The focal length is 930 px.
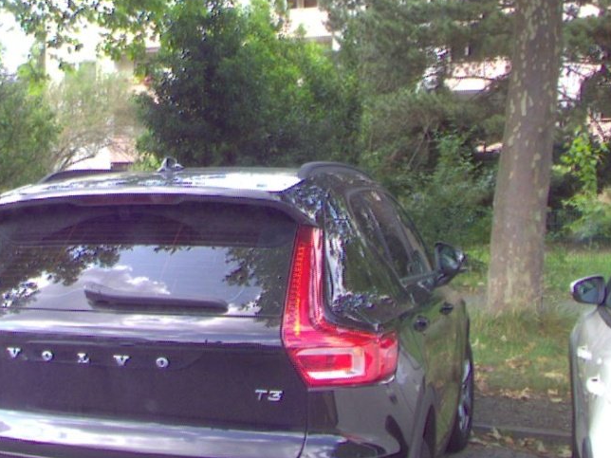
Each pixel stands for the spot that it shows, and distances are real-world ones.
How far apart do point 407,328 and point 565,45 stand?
6630 millimetres

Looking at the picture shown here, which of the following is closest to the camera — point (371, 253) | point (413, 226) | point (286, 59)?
point (371, 253)

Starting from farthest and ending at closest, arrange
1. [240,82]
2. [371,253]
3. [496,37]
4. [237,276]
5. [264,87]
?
[496,37], [264,87], [240,82], [371,253], [237,276]

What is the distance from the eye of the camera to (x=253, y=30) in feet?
53.4

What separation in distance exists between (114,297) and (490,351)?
20.0 feet

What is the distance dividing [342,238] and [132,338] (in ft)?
2.84

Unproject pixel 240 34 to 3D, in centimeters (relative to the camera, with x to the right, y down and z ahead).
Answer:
(-106, -307, 1544)

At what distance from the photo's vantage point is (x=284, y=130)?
54.7 ft

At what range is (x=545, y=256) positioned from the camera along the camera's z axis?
9.38 metres

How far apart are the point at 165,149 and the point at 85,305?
13292 mm

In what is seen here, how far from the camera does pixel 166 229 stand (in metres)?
3.14

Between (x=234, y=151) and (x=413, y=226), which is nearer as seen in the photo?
(x=413, y=226)

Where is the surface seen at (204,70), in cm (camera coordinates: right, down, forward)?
(-156, -239, 1462)

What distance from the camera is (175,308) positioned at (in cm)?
276

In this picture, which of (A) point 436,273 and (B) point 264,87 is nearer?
(A) point 436,273

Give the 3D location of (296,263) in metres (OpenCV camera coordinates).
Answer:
(-0.04, 0.10, 3.02)

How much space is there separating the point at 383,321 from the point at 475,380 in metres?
3.36

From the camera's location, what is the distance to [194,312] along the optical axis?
279 centimetres

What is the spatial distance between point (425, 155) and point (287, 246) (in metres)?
26.9

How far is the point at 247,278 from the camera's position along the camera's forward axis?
3.07 m

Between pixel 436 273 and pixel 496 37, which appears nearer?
pixel 436 273

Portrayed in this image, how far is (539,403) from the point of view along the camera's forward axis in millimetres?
7128

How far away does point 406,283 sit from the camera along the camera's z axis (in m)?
3.90
